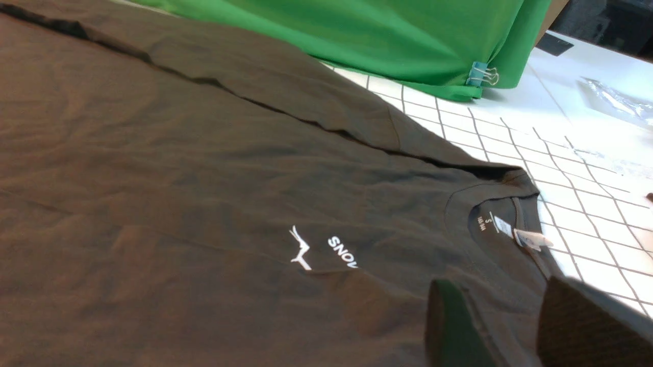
**Find the distance between the spot at pixel column 413, row 214 and the camera.**
40.3 cm

**Camera distance of the spot at pixel column 379, row 314?**
30.3 cm

**The shirt at column 178, row 178 is how far from the camera?**
35.8 cm

**What is the depth value of the spot at pixel column 520, row 273?**
37.6 cm

